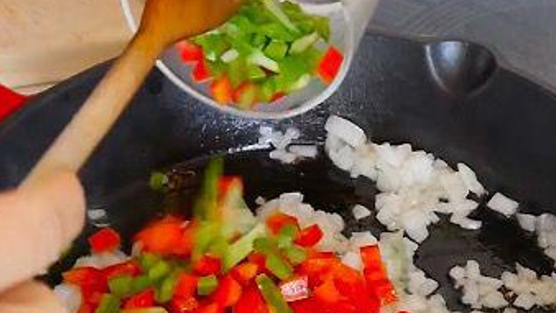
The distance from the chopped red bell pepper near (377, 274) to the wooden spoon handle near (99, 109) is 15.7 cm.
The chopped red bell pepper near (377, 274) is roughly 0.9 cm across.
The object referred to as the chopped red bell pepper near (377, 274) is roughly 2.4 cm long.
